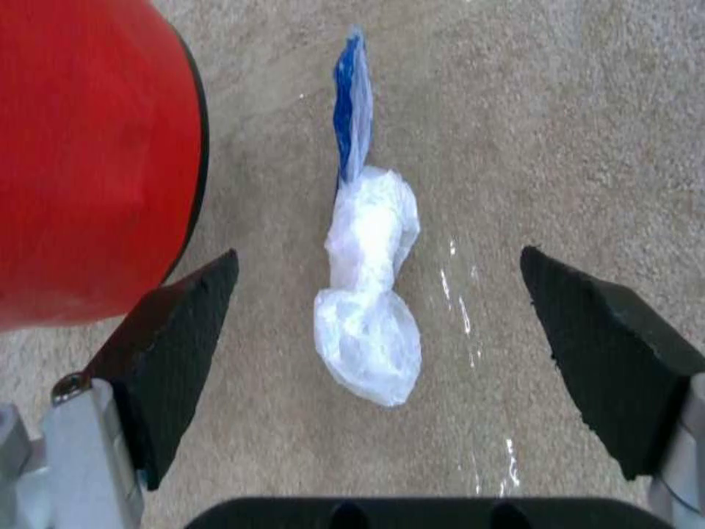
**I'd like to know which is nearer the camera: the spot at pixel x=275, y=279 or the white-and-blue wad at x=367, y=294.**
white-and-blue wad at x=367, y=294

